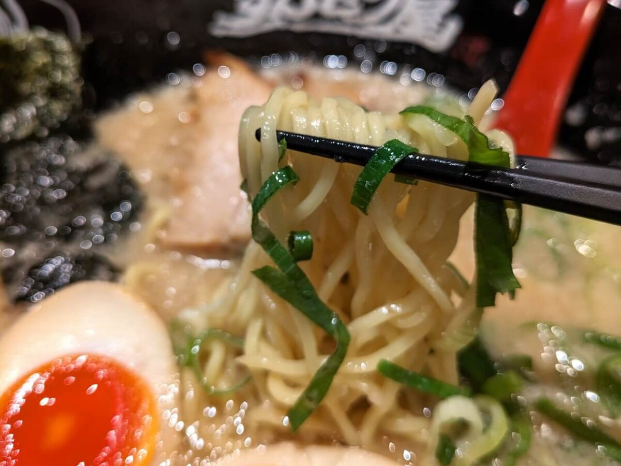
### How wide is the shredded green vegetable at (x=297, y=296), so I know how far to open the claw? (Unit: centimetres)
Approximately 0.6 centimetres.

